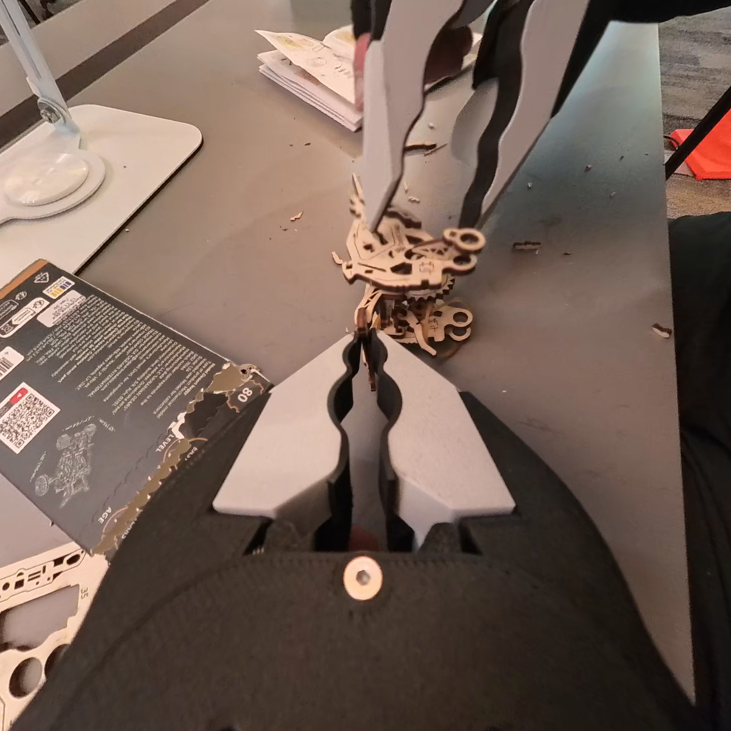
| closer to camera (the booklet located at column 316, row 79 vs point column 679, row 362) | Point column 679, row 362 |
| proximity winner the grey table located at column 237, row 237 vs the black box located at column 99, row 395 | The black box |
| point column 522, row 465 or the wooden model located at column 411, row 257 nearer camera | Point column 522, row 465 |
| lens-to-punched wooden sheet located at column 35, row 613 distance | 0.136 metres |
| point column 641, row 380 depth from viewpoint | 0.174 metres |
